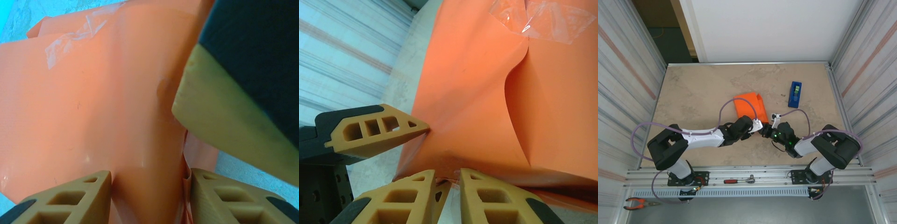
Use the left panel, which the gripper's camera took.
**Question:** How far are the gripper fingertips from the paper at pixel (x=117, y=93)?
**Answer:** 46 millimetres

